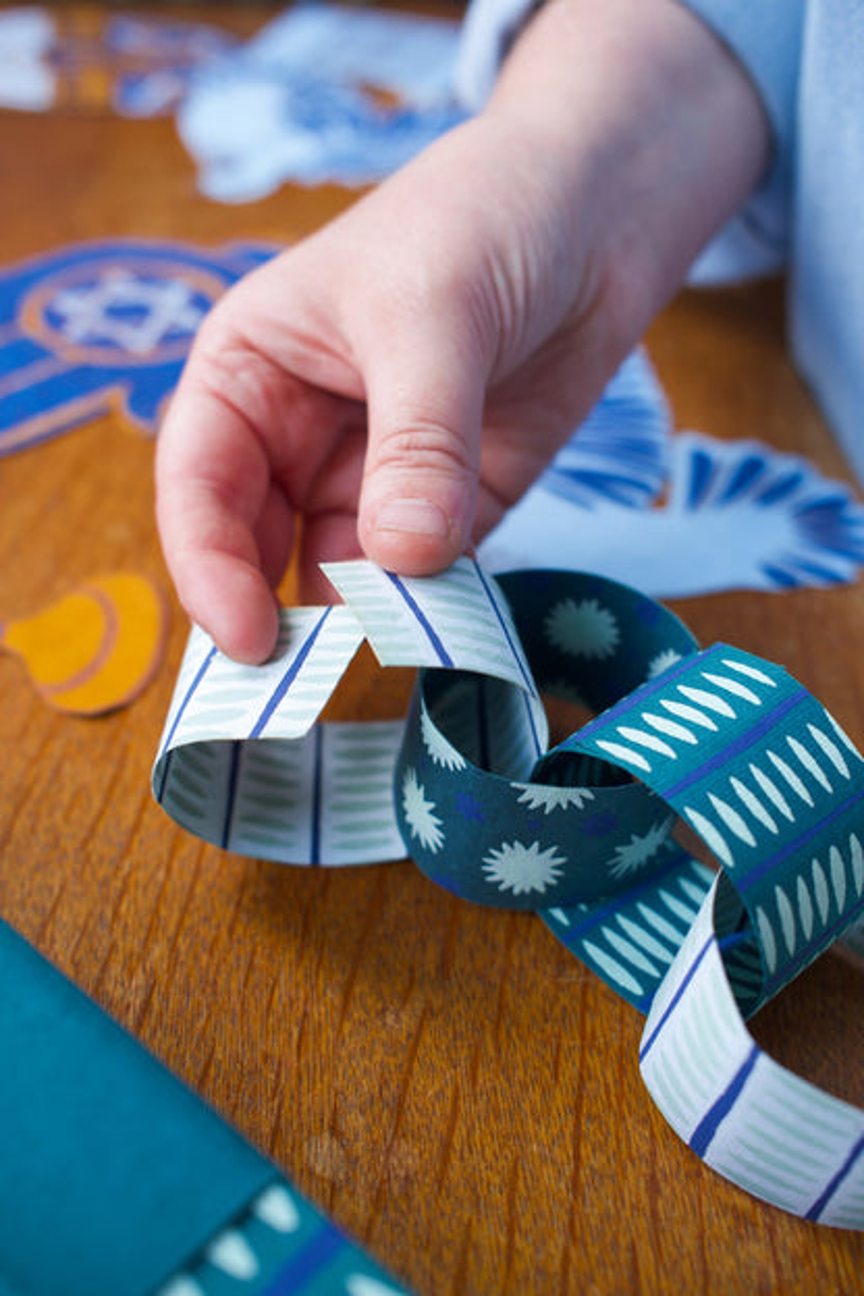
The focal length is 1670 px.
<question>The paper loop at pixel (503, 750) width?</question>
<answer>approx. 2.8 inches</answer>
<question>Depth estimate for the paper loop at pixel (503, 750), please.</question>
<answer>approx. 14.0 inches</answer>
